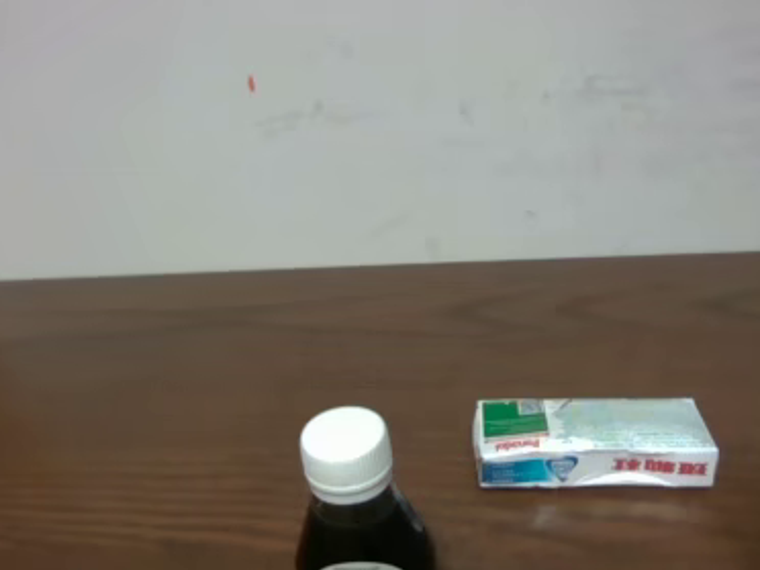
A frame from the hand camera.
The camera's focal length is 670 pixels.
Operator: how wide the box located at (554,442) is?
Robot: 1.8 inches
Operator: Length of the box located at (554,442)?
Robot: 4.7 inches
Operator: How far is the box located at (554,442) from where the picture was taken?
Robot: 13.2 inches
Operator: What distance is the bottle from the camera at?
Robot: 9.1 inches
